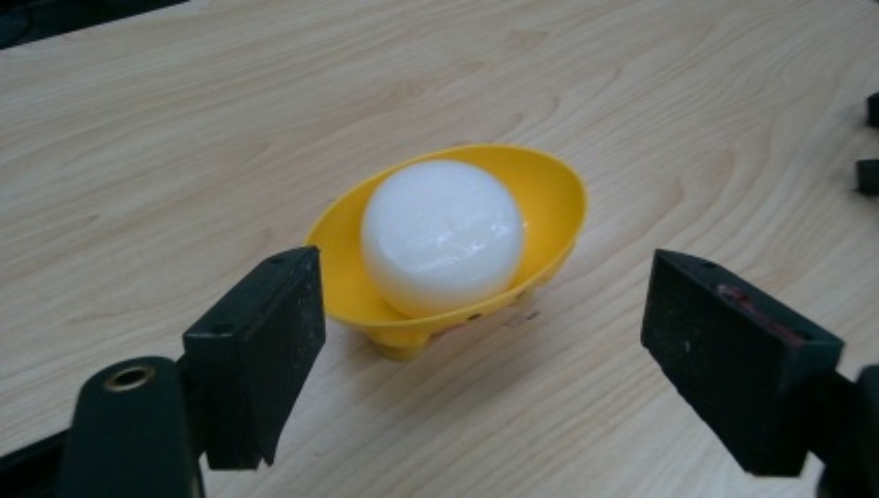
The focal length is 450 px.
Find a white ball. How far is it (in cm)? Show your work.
Position in the image: (440, 229)
Opposite edges: (363, 255), (518, 216)
Apparent span = sqrt((518 - 363)^2 + (255 - 216)^2) = 160 px
Real span ≈ 6.2 cm
Distance from the camera = focal length * real span / apparent span = 450 * 6.2 / 160 = 17.4 cm
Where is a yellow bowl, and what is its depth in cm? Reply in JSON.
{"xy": [544, 183], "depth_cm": 20.8}
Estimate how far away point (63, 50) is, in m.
0.311
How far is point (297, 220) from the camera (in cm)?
24.7
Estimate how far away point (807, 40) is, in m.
0.368
